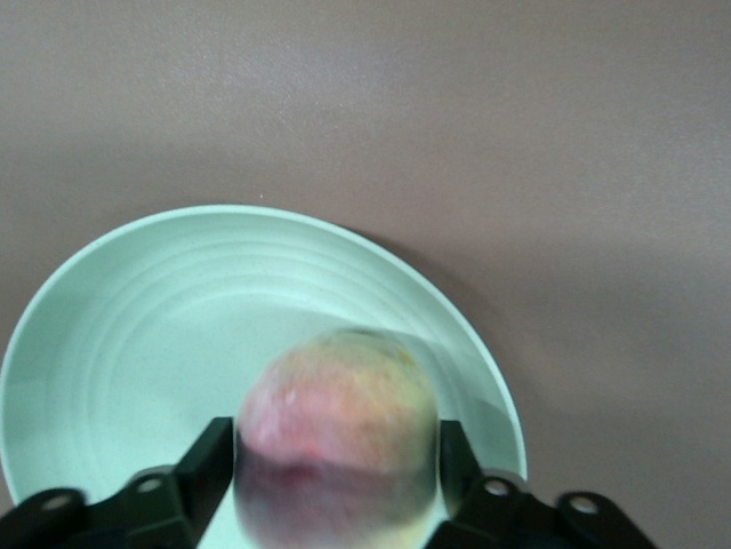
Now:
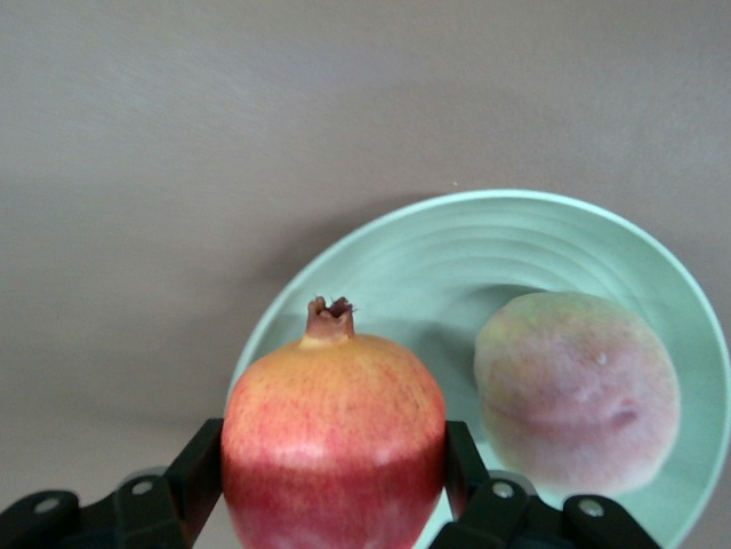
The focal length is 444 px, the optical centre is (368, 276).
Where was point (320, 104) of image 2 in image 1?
[124, 97]
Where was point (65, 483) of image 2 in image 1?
out of view
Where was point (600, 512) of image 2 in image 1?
on the gripper
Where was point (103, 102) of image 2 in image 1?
out of view
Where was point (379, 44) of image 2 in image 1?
[183, 39]
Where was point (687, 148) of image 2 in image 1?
[521, 182]
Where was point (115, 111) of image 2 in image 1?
out of view
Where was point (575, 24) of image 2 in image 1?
[391, 31]
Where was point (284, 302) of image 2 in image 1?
[50, 291]
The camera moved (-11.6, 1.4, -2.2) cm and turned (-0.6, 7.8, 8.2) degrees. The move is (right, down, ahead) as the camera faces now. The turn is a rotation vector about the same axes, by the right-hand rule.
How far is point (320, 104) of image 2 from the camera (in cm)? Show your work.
Same point in image 1: (124, 97)
Lens distortion: small
With the camera's turn undone = (124, 97) rotated by (0.6, -7.8, -8.2) degrees = (10, 119)
Disparity in x = 10 - 320 = -310 px
Pixels from centre = 10 - 368 = -358 px
Depth = (focal length * move right - pixels from centre * move ahead) / disparity = (444 * (-11.6) - (-358) * (-2.2)) / (-310) = (-5150.4 - 787.6) / (-310) = -5938 / (-310) = 19.2 cm
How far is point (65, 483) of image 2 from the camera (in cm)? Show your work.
Same point in image 1: out of view, so can't triangulate
Depth by eye: about 22.2 cm
